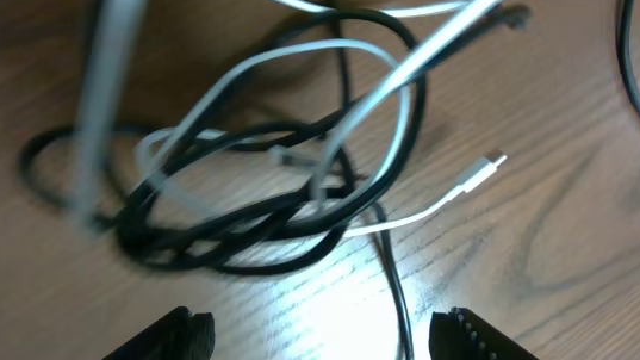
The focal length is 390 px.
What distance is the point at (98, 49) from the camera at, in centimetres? Depth: 15.9 cm.
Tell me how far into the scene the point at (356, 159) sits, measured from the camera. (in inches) The camera is 7.5 in from the point at (356, 159).
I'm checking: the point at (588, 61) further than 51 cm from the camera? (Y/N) N
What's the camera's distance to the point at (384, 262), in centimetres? Looks like 20.1 cm.
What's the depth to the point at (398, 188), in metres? I'd say 0.197 m.
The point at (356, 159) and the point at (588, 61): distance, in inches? Close to 5.7 in.
